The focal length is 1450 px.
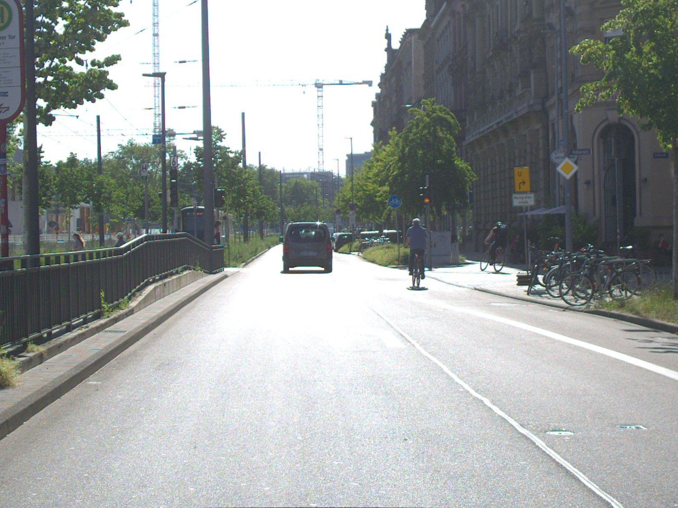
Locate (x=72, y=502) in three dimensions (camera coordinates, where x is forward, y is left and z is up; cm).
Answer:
(800, 147, -136)

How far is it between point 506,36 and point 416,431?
2648 inches

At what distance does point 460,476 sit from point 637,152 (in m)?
43.9

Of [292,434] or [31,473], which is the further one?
[292,434]

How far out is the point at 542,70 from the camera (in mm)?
63244

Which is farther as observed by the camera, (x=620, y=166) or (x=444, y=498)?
(x=620, y=166)

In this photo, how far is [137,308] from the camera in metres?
22.6

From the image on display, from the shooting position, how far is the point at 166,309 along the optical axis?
965 inches

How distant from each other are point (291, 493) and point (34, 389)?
4.67 m

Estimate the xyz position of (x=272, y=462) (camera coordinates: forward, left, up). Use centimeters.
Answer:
(947, 43, -135)

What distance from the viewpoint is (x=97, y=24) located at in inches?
726

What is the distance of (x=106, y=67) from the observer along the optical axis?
18810mm

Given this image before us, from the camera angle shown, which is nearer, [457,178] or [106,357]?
[106,357]

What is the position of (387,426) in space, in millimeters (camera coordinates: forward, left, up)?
(11293, -376, -1329)

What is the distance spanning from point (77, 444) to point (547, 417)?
403cm

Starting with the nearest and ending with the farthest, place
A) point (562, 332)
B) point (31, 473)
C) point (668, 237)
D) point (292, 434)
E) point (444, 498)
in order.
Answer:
point (444, 498) < point (31, 473) < point (292, 434) < point (562, 332) < point (668, 237)

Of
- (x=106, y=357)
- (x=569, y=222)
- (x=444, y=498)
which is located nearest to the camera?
(x=444, y=498)

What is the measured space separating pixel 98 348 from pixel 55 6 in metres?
4.57

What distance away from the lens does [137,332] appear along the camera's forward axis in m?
19.2

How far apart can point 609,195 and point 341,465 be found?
141 feet

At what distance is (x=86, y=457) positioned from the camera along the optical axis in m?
9.60

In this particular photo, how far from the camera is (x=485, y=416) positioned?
12.1m

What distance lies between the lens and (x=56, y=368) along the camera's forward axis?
14339mm
